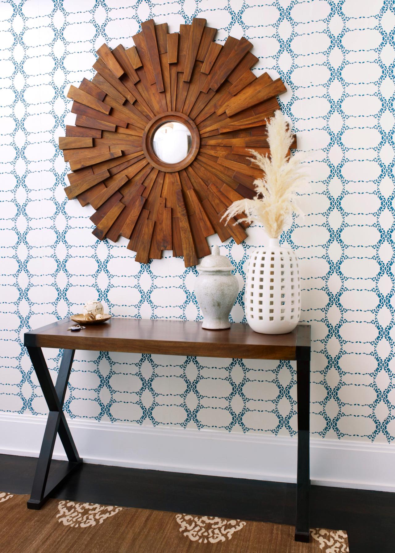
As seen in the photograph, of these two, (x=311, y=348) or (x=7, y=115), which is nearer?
(x=311, y=348)

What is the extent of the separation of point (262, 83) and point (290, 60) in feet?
0.56

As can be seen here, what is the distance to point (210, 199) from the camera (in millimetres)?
2199

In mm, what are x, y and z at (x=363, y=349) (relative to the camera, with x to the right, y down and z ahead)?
(790, 347, 2143)

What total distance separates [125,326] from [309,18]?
168 cm

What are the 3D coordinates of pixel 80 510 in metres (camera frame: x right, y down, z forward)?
(-0.51, 1.02, 1.96)

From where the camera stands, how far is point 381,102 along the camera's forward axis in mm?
2041

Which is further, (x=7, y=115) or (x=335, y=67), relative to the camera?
(x=7, y=115)

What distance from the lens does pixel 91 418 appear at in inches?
97.0

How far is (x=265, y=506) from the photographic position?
6.52ft

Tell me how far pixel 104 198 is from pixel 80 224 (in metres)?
0.21

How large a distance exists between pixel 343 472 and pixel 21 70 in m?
2.66

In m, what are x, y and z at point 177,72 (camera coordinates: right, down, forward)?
(-0.10, -0.99, 2.17)

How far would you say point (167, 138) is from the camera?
2.22 meters

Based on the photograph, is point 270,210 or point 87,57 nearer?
point 270,210

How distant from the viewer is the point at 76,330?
205 centimetres

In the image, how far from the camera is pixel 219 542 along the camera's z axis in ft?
5.75

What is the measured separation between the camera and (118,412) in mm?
2428

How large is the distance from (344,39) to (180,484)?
223 centimetres

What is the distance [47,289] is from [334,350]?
5.12 ft

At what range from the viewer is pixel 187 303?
2309 millimetres
